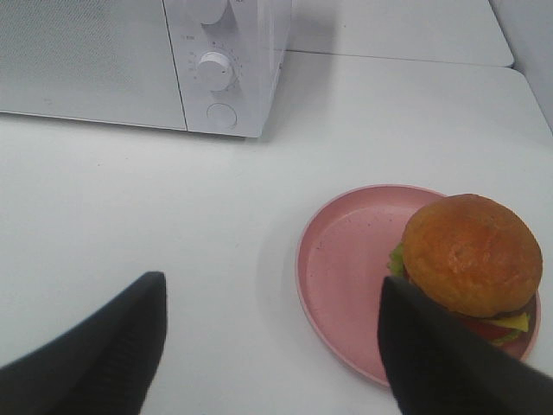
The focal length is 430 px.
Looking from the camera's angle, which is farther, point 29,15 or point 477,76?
point 477,76

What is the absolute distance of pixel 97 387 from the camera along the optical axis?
7.6 cm

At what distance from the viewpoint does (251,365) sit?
1.151ft

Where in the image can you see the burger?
(473, 256)

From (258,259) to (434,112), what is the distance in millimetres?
311

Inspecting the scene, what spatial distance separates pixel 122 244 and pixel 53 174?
0.153m

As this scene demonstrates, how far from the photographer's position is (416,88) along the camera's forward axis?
59.7 centimetres

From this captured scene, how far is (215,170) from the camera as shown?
509 mm

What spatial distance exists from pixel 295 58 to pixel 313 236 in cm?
35.2

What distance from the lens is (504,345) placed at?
8.2cm

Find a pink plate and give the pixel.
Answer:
[346, 269]

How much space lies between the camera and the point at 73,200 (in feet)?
1.603

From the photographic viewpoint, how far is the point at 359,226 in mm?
434

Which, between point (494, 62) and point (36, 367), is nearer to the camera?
point (36, 367)

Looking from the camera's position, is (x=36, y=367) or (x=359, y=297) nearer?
(x=36, y=367)

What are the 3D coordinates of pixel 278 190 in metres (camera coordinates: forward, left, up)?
(0.481, -0.002, 0.002)

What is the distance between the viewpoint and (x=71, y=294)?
0.405 metres

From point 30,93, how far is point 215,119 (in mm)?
215

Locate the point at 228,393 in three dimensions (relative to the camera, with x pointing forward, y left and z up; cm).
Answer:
(33.7, 3.7, -15.6)
